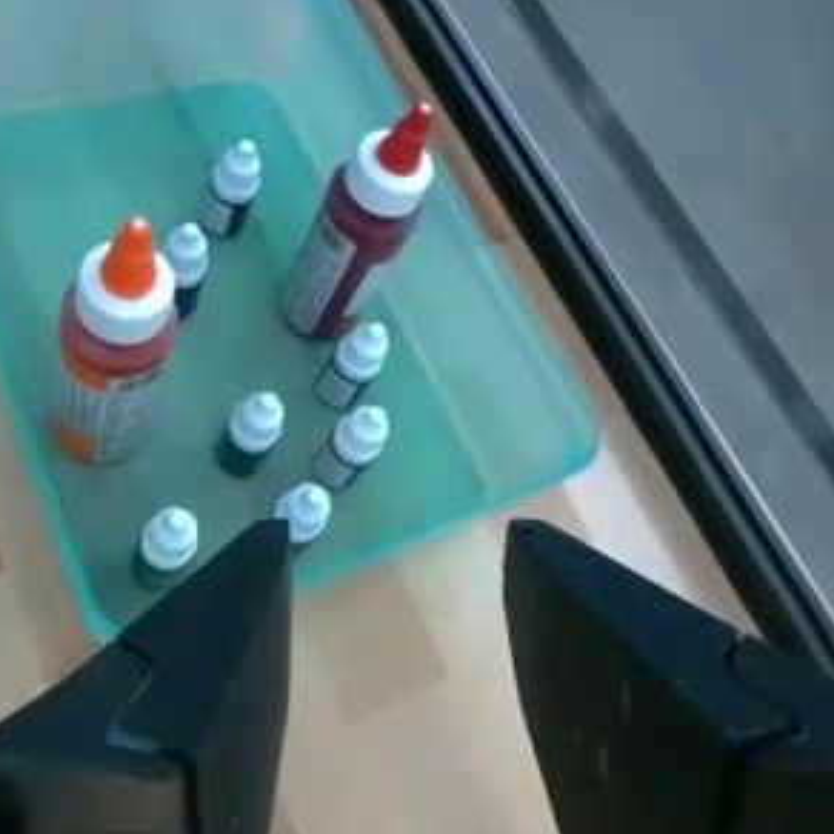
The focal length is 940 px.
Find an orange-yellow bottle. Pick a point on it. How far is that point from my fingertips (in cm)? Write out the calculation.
Where the fingertips would meet: at (423, 574), depth ≈ 10.9 cm
Orange-yellow bottle: at (121, 298), depth ≈ 25.9 cm
Forward = object depth − fingertip depth = 25.9 − 10.9 = 15.0 cm
Right of the fingertips ≈ -6.9 cm
Down from the fingertips ≈ -5.1 cm
Straight-line distance = √(forward² + right² + down²) = √(15.0² + (-6.9)² + (-5.1)²) = 17.3 cm
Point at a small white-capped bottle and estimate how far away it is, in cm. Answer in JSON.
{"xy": [355, 361], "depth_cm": 34.8}
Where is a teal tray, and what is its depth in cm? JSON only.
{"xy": [84, 75], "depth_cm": 39.9}
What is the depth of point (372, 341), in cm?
34.4
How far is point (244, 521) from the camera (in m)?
0.346
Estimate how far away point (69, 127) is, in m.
0.402
